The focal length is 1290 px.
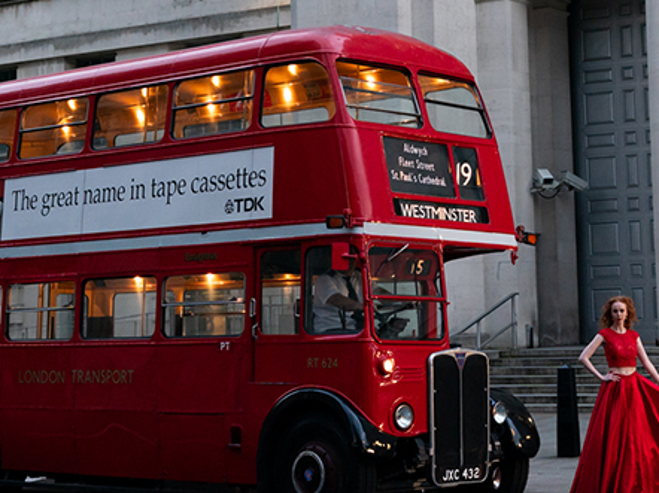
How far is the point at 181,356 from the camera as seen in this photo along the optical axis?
39.4 ft

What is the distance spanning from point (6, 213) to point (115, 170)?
1657 mm

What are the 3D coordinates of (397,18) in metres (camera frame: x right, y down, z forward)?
(1.27, -4.28, 24.13)

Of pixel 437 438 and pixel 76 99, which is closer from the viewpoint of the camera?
pixel 437 438

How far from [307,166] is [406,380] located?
202 centimetres

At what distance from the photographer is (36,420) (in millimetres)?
13227

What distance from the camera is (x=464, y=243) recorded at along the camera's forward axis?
37.7 ft

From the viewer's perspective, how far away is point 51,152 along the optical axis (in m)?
13.3

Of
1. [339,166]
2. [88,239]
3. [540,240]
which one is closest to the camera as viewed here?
[339,166]

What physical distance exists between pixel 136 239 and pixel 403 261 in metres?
2.85

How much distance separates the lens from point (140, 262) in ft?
40.4

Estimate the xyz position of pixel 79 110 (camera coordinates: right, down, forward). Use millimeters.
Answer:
(-2550, -1385, 13082)

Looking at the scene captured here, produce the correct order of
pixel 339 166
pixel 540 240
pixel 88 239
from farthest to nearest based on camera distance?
pixel 540 240, pixel 88 239, pixel 339 166

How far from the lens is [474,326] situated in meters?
24.4

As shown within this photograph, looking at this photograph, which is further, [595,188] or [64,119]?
[595,188]

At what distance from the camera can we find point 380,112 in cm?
1124

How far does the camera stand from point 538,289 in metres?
26.2

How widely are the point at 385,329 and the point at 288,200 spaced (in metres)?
1.43

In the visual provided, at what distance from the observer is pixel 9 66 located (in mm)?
32785

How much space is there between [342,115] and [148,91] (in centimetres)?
250

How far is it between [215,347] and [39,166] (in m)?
3.08

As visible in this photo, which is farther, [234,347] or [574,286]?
[574,286]

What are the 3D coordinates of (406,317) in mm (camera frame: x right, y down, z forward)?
(654, 609, 11007)
